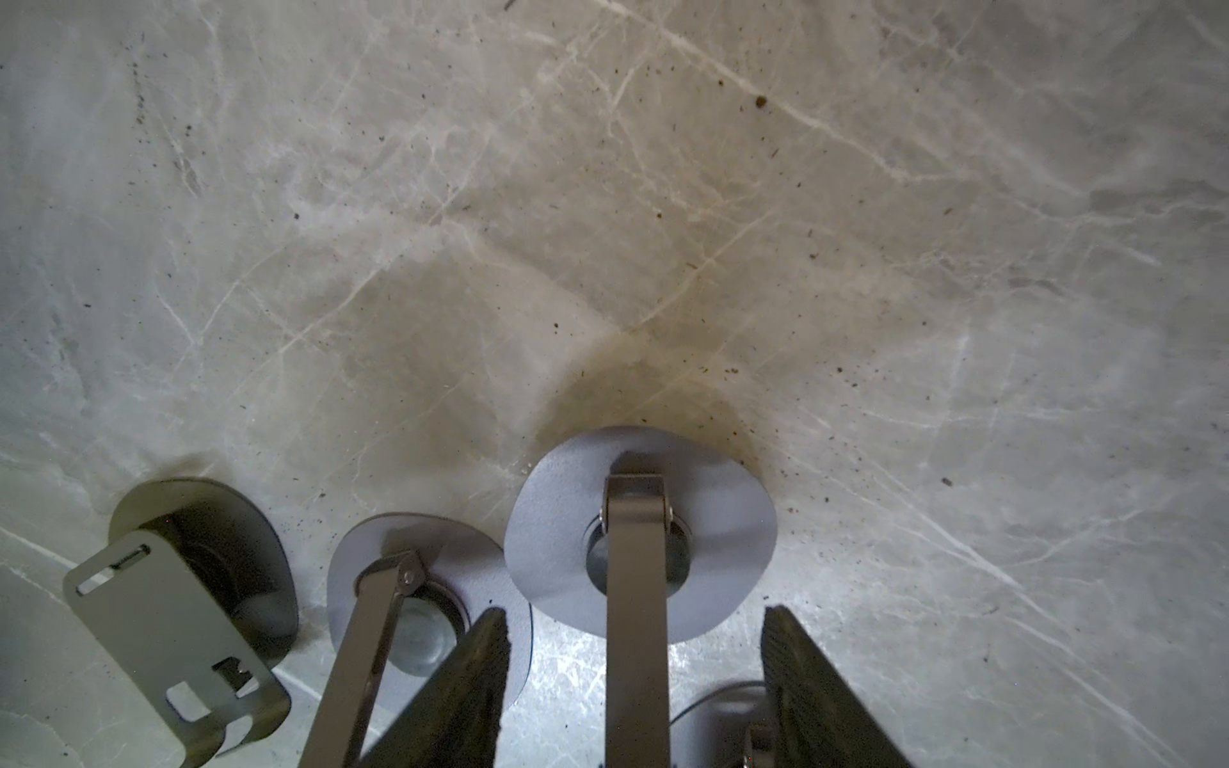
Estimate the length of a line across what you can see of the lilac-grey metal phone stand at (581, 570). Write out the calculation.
Real span ≈ 7.6 cm
Edge pixels: (506, 534), (706, 631)
Apparent span = √((706 - 506)² + (631 - 534)²) = 222 px
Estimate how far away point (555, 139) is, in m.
0.14
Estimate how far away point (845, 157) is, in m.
0.13
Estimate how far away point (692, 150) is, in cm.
13.1
